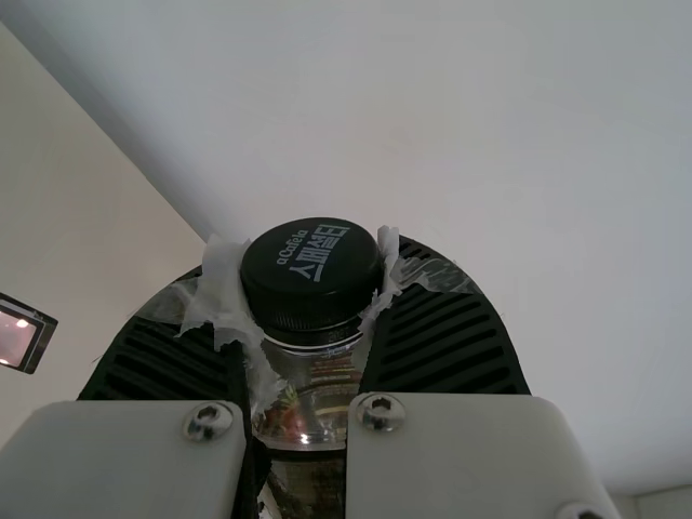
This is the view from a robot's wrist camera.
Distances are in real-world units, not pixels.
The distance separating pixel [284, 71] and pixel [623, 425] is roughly 128.3 cm.
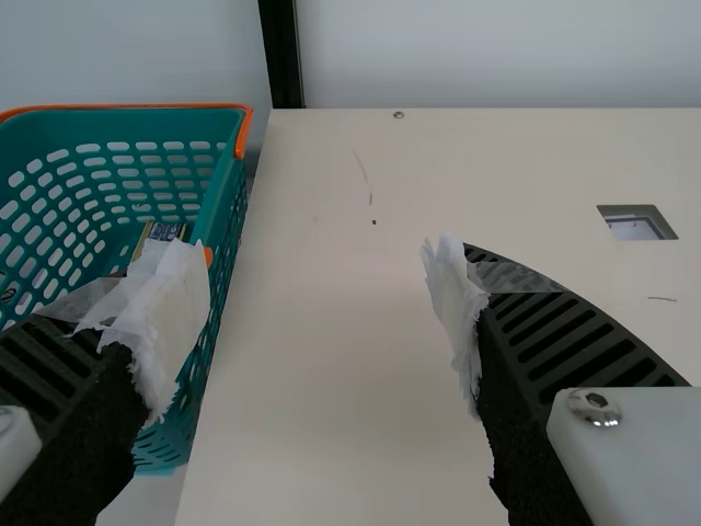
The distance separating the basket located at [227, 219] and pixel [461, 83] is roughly 39.4 cm.
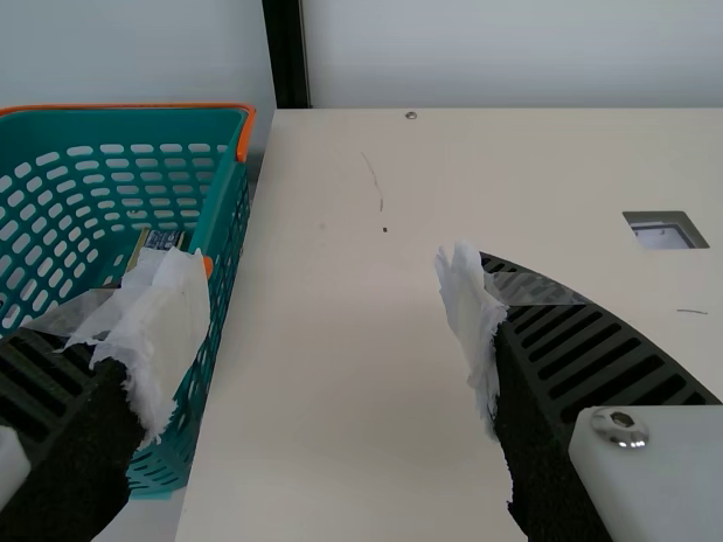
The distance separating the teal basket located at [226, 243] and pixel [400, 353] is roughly 15.8 cm.
